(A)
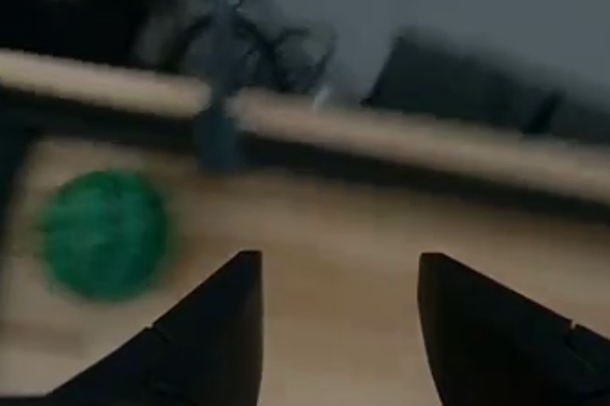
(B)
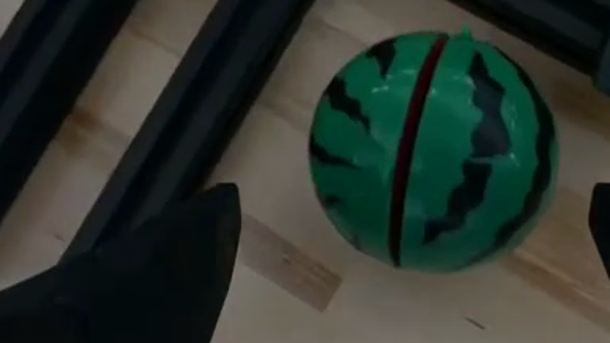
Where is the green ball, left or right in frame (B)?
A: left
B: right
B
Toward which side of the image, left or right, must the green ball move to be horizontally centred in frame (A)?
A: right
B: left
A
